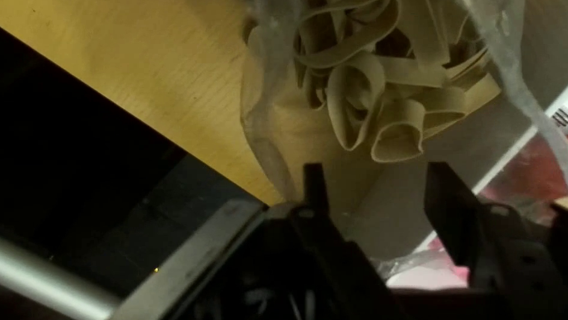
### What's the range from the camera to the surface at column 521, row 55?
10.2 inches

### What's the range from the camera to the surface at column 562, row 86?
8.3 inches

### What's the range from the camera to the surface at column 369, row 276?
3.5 inches

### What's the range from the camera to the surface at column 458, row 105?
8.9 inches

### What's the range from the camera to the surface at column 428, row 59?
8.2 inches

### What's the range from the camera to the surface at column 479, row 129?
10.4 inches

